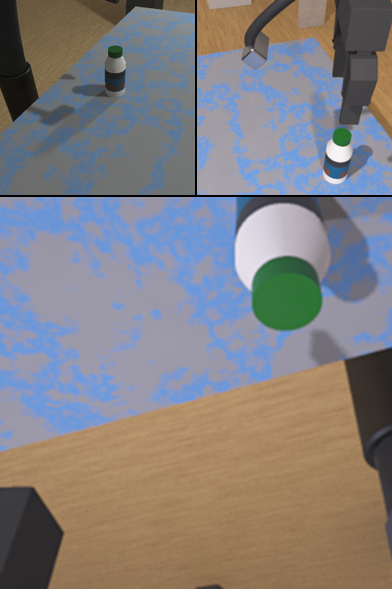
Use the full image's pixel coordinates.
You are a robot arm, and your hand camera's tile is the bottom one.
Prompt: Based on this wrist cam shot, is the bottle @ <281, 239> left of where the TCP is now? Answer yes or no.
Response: no

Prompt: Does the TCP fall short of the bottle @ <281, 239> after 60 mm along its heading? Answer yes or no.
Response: yes

